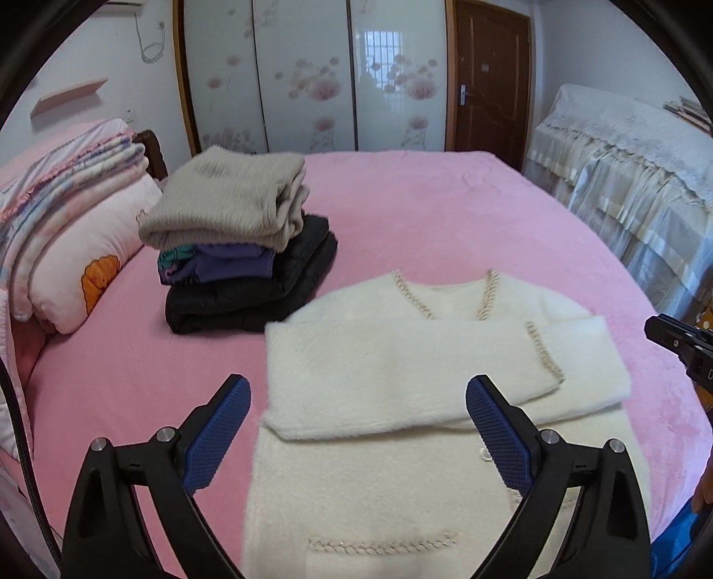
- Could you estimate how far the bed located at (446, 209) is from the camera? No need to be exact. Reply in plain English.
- The camera is 0.79 meters from the bed located at (446, 209).
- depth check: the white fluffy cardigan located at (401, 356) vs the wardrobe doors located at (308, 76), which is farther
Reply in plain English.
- It's the wardrobe doors.
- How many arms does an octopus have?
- Eight arms
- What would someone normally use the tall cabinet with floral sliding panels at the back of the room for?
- It is normally used for storing clothes and other household items.
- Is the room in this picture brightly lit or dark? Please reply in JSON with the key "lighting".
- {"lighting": "brightly lit"}
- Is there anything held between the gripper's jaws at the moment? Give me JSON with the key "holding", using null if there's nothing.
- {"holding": null}
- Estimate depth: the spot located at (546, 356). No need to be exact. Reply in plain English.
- Its depth is about 0.34 meters.
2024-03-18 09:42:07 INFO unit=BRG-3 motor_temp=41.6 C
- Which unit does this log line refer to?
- The log line refers to unit BRG-3.
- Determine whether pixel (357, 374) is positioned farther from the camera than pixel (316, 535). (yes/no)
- Yes.
